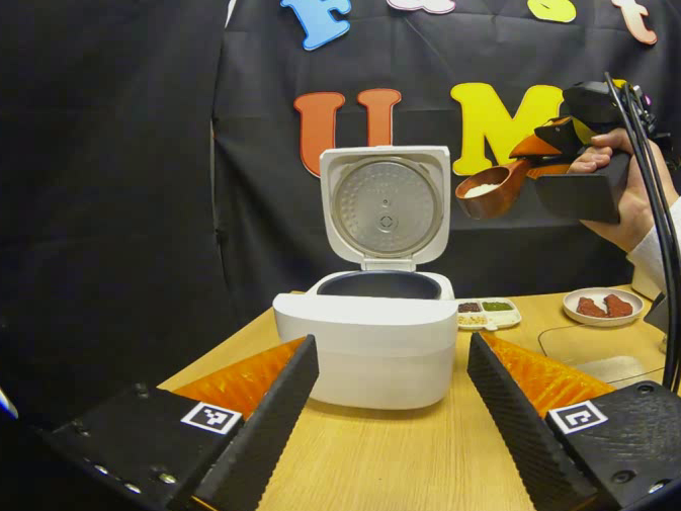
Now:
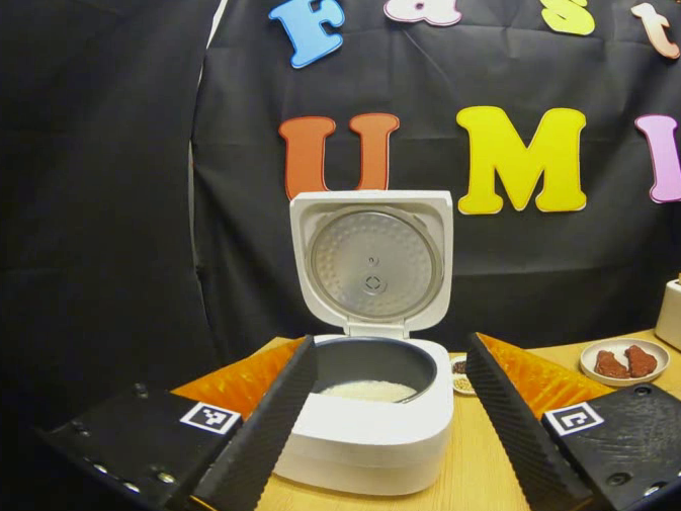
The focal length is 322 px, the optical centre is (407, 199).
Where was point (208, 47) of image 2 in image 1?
[225, 31]
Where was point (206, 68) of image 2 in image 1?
[224, 50]
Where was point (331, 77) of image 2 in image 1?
[339, 58]
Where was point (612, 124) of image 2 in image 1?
[591, 101]
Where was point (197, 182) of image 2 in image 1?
[218, 152]
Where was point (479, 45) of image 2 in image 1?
[471, 30]
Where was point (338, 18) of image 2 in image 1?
[345, 6]
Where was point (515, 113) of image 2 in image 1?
[502, 89]
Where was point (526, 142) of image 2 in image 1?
[512, 114]
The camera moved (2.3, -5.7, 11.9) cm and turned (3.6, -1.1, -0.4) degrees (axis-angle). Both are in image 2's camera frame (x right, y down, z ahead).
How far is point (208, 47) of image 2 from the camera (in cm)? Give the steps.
Match in image 1: (225, 31)
Lens distortion: too large to triangulate
Depth by eye ~ 82.1 cm
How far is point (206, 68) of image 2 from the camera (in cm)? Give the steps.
Match in image 1: (224, 50)
Lens distortion: too large to triangulate
Depth by eye ~ 81.3 cm
